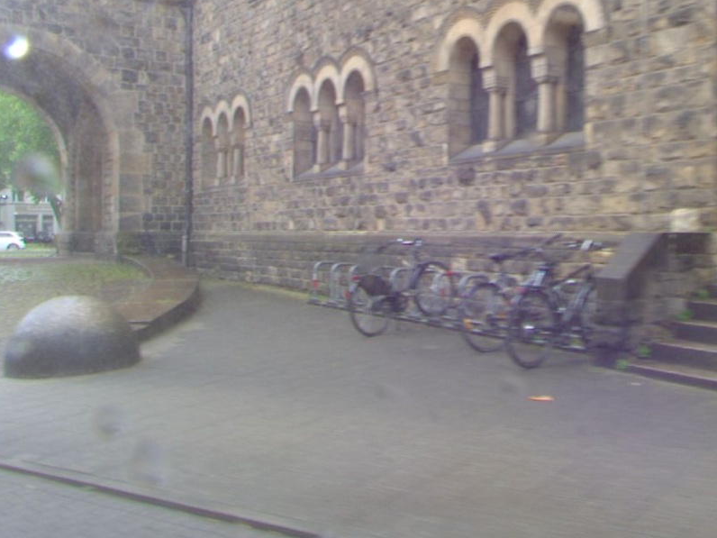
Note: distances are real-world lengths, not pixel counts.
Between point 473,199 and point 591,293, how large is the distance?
3491 mm

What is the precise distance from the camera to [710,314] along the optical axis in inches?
311

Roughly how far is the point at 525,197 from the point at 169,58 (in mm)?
13633

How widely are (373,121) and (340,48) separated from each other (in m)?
1.82

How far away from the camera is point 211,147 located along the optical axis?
2182cm

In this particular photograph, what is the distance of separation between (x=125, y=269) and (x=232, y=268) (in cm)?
228

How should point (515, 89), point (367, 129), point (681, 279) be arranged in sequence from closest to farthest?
point (681, 279), point (515, 89), point (367, 129)

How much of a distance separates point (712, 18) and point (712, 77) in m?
0.56

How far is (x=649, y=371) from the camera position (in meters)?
7.47

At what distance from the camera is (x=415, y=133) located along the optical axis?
43.1 ft

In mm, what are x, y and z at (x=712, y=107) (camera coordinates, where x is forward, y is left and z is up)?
(8325, -3490, 1526)

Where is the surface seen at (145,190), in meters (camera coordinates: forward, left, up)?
(21.91, 5.04, 1.84)

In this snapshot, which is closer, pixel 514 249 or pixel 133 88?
pixel 514 249

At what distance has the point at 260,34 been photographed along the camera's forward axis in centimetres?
1850

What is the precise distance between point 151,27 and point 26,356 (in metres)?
14.4

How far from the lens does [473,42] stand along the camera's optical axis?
40.1 ft

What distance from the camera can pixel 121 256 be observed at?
21.6 meters

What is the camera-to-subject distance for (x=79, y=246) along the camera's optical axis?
25908 millimetres

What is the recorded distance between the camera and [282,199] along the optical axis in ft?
57.6

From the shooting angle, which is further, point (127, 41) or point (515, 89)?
point (127, 41)

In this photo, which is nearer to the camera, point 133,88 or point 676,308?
point 676,308

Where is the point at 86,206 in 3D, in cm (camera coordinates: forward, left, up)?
(2602, 762, 173)

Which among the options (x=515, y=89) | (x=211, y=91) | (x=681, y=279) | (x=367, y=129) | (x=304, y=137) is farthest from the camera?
(x=211, y=91)
